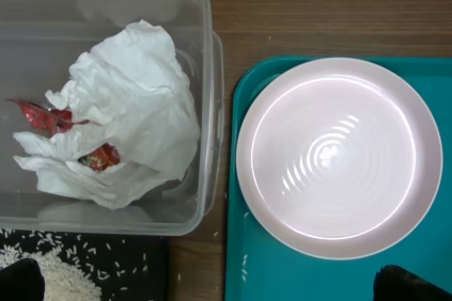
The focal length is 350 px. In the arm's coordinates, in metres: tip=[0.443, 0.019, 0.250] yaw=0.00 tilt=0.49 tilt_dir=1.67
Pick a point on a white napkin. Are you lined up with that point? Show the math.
White napkin: at (125, 92)
Where the gripper would land: (222, 198)
Offset right in the image ≈ -0.091 m
Offset up in the image ≈ 0.100 m
Image right, in the arm's axes = (cos(yaw), sin(yaw)) = (cos(0.00), sin(0.00)) = (1.000, 0.000)
Image up, in the arm's axes = (-sin(yaw), cos(yaw)) = (0.000, 1.000)
Move = offset right × image right + offset up × image up = -0.091 × (1.000, 0.000) + 0.100 × (0.000, 1.000) = (-0.091, 0.100) m
Goal = tip + move = (0.443, 0.019) + (-0.091, 0.100) = (0.352, 0.119) m
Distance to move = √((-0.091)² + 0.100²) = 0.135 m
Lined up (within 0.02 m)? 0.135 ≥ 0.02, so no
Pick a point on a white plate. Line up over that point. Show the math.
White plate: at (339, 155)
Where the gripper would land: (222, 198)
Offset right in the image ≈ 0.112 m
Offset up in the image ≈ 0.045 m
Image right, in the arm's axes = (cos(yaw), sin(yaw)) = (cos(0.00), sin(0.00)) = (1.000, 0.000)
Image up, in the arm's axes = (-sin(yaw), cos(yaw)) = (0.000, 1.000)
Move = offset right × image right + offset up × image up = 0.112 × (1.000, 0.000) + 0.045 × (0.000, 1.000) = (0.112, 0.045) m
Goal = tip + move = (0.443, 0.019) + (0.112, 0.045) = (0.555, 0.064) m
Distance to move = √(0.112² + 0.045²) = 0.121 m
Lined up to begin with (within 0.02 m)? 0.121 ≥ 0.02, so no
